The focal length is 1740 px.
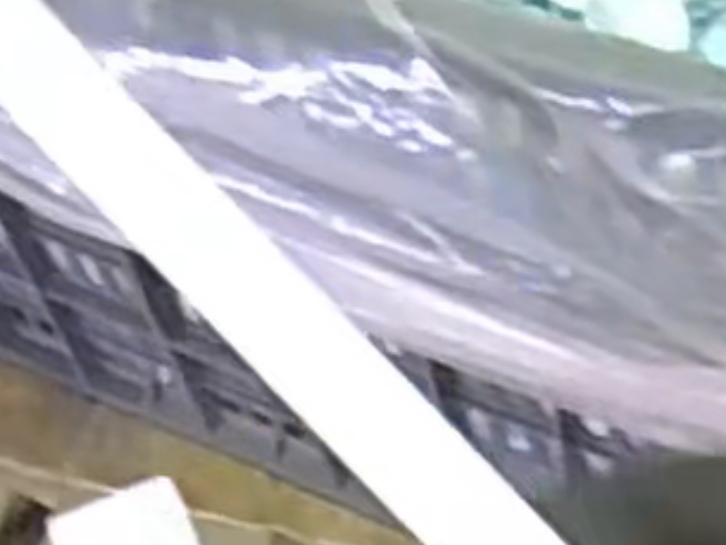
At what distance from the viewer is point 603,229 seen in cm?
58.0

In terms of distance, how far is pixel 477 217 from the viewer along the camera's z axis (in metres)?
0.613

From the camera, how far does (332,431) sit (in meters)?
0.278

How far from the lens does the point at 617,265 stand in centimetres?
59.1

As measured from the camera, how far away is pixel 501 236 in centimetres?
61.4

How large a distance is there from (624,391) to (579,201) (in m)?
0.094

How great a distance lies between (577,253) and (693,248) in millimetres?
60

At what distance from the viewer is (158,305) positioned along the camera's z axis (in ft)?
2.759

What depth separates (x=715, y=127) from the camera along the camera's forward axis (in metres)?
0.500

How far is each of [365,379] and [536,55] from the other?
27.1 centimetres

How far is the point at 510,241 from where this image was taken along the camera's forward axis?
0.613m

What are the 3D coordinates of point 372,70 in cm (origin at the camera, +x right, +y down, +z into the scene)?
(0.3, -6.3, 54.6)

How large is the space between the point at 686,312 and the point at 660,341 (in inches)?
1.10

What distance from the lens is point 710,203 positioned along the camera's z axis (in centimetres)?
52.7

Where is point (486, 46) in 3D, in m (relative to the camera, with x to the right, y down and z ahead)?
(0.038, -0.070, 0.536)

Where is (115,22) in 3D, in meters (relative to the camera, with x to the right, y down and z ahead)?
(-0.083, -0.085, 0.601)

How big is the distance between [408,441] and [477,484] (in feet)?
0.043
